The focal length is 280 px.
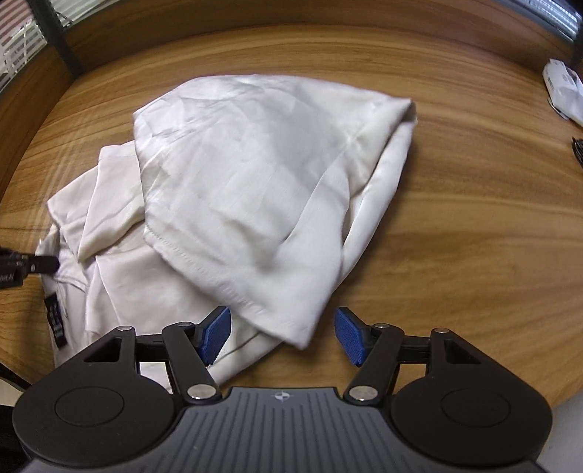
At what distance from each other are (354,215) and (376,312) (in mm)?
61

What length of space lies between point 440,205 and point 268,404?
0.192 meters

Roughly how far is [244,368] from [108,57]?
61.1cm

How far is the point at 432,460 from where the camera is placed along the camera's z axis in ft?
0.105

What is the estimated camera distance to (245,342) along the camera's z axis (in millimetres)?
148

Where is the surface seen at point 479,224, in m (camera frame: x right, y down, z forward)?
(0.147, -0.011, 0.180)

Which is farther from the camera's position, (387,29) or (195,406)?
(387,29)

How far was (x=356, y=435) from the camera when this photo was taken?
1.62 inches

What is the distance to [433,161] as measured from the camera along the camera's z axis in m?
0.210

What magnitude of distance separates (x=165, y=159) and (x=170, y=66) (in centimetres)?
30.7

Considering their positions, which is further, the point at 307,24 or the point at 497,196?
the point at 307,24

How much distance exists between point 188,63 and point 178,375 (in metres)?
0.425

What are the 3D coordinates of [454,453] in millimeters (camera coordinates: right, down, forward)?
(30, 39, 32)

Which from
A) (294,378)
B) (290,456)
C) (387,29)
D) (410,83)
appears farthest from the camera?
(387,29)

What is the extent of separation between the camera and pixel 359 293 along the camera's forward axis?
0.546 feet

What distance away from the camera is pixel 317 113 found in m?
0.199

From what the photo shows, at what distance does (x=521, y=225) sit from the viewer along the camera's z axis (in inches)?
7.06

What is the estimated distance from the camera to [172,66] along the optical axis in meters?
0.340

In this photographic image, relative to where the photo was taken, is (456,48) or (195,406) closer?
(195,406)

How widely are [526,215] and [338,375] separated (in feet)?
0.705

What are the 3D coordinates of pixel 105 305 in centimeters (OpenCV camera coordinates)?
(-12.3, 4.4, 14.8)

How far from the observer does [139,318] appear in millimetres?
146

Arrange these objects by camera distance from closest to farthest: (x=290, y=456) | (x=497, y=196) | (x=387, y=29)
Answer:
(x=290, y=456) → (x=497, y=196) → (x=387, y=29)
